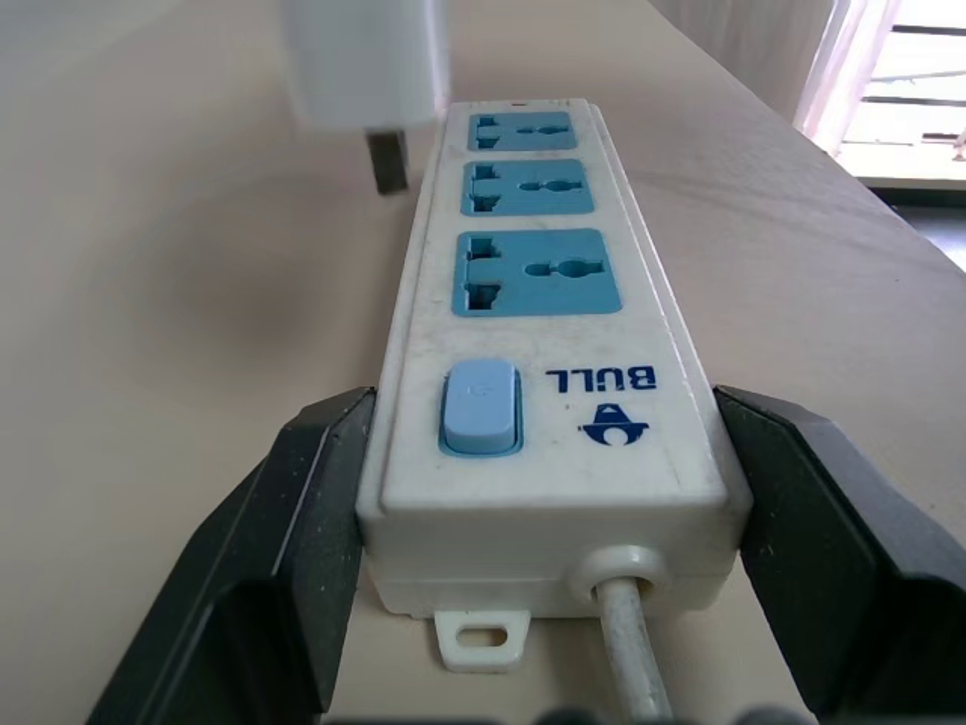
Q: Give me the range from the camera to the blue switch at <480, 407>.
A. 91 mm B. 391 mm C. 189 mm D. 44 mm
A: A
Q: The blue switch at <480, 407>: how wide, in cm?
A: 1.2 cm
